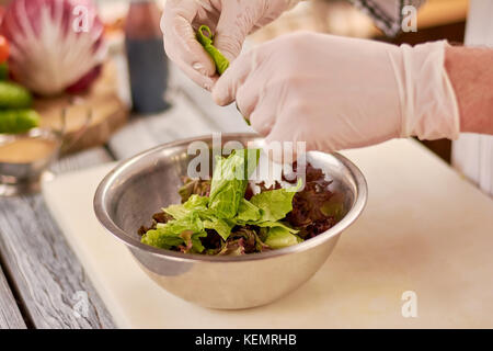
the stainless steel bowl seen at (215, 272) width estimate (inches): 7.4
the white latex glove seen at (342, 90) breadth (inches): 3.3
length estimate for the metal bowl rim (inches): 8.2
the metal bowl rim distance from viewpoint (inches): 28.0
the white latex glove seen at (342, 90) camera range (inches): 28.8
